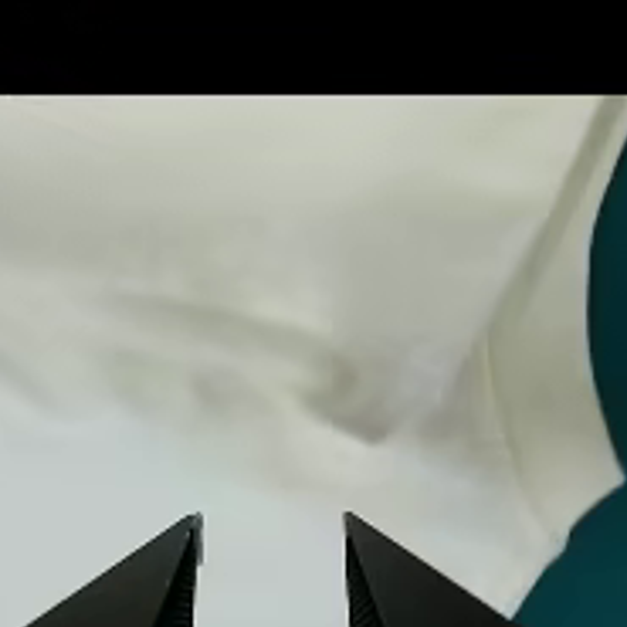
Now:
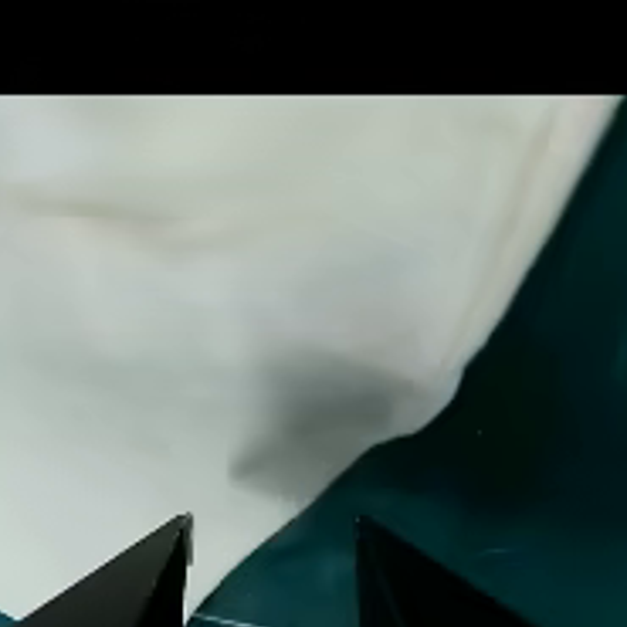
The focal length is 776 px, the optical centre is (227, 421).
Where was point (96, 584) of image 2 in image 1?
on the gripper
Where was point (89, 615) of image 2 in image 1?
on the gripper
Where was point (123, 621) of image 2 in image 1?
on the gripper
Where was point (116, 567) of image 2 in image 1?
on the gripper
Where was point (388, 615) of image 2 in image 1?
on the gripper
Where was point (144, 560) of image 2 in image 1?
on the gripper
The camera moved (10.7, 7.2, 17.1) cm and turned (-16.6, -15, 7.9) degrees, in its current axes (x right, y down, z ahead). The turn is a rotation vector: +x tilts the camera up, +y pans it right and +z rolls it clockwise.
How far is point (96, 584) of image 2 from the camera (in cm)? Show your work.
Match in image 1: it moves with the camera, so can't triangulate
Depth ~ 13.0 cm
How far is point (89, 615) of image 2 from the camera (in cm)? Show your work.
Match in image 1: it moves with the camera, so can't triangulate
Depth ~ 11.8 cm
